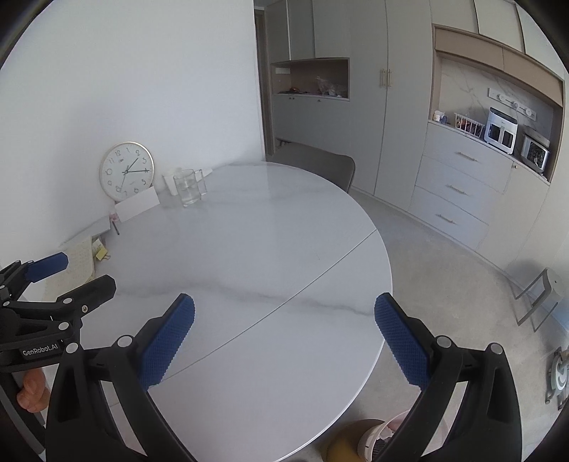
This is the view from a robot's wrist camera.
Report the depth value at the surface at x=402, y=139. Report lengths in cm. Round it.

158

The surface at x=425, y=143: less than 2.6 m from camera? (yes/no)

Yes.

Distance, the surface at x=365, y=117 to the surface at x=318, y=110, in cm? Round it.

58

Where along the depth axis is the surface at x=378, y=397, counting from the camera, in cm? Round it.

79

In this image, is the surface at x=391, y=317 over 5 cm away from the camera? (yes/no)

Yes.

